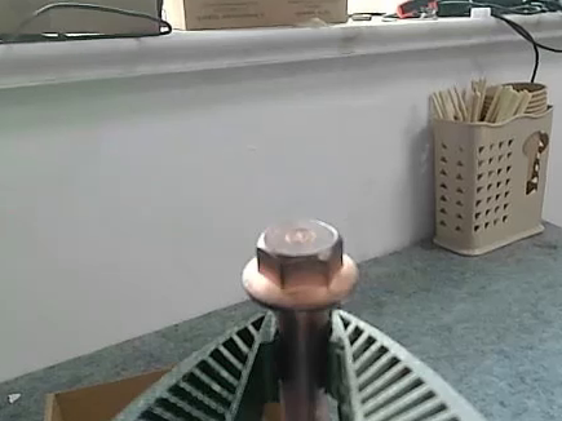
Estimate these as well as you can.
### How far apart, point to point, are the copper bolt seen at (x=300, y=341) and pixel (x=100, y=177) (meters)?
About 0.409 meters.

### how far between pixel (x=556, y=67) and pixel (x=353, y=184)
(Unit: meters)
Around 0.315 meters, point to point.

### What is the depth value of pixel (x=489, y=329) (meters)?
It's about 0.520 meters away.

### Give me the depth of the copper bolt seen at (x=300, y=341). (Unit: meters)
0.115 meters, roughly.

